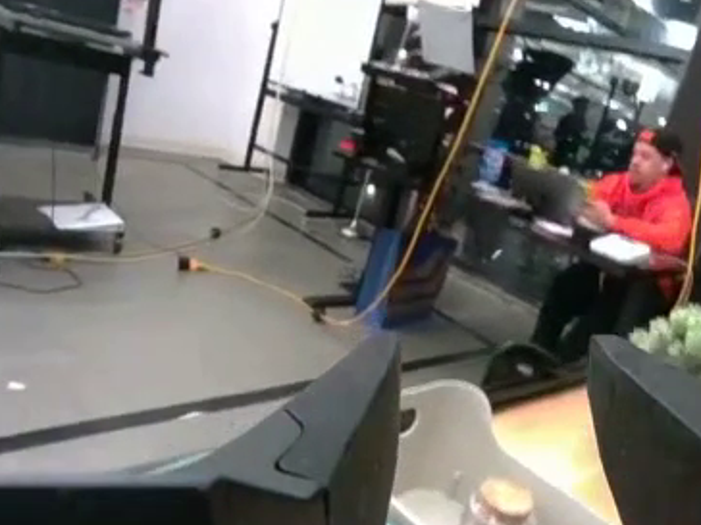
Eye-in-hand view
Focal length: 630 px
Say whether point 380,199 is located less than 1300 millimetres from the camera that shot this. no
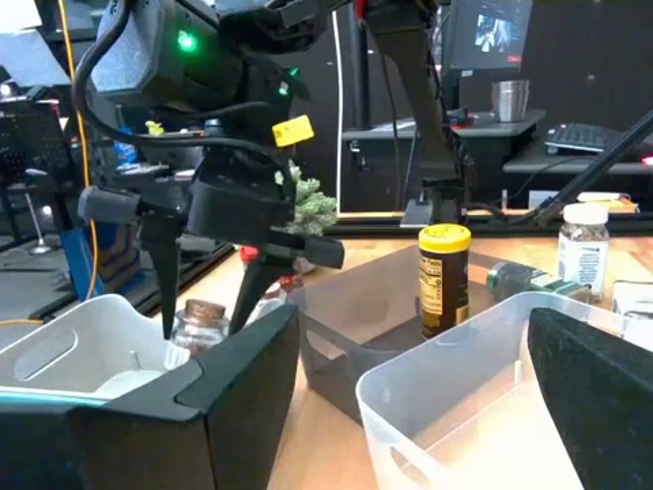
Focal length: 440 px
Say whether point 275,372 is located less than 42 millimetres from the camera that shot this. no
